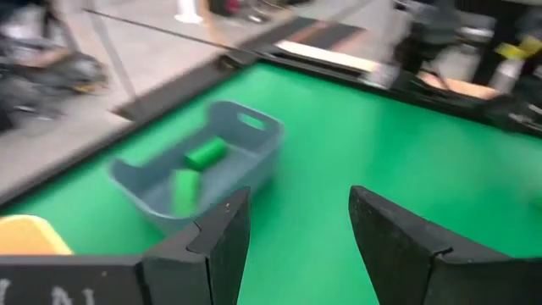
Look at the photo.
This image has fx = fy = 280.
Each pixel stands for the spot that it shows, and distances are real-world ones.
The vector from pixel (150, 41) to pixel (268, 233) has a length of 371.8cm.
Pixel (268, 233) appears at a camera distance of 35.2cm.
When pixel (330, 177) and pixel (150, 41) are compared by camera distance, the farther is pixel (150, 41).
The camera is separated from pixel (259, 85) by 64.8cm.
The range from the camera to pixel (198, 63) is 290.7cm.
